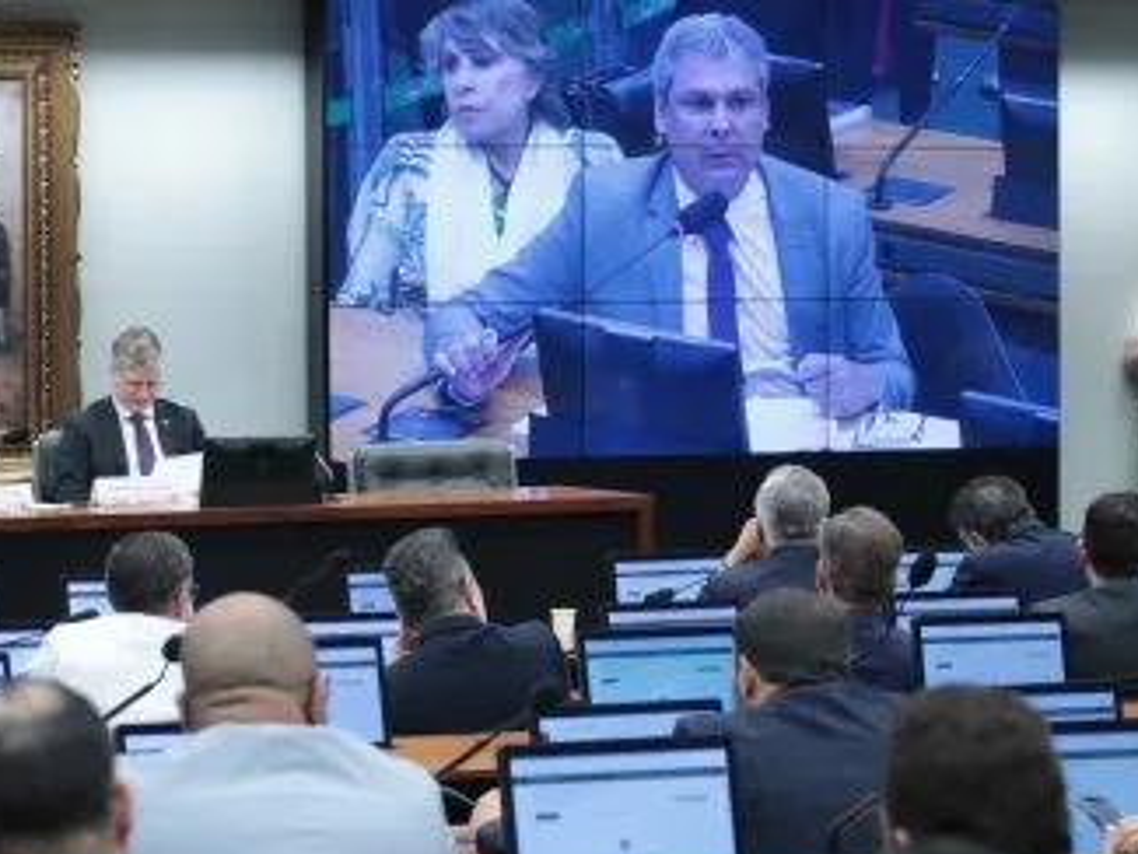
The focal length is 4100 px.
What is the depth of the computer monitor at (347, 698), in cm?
962.5
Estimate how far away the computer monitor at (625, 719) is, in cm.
831.6
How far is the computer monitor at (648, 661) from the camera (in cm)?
1016.4
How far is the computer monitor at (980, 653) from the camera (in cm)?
999.2
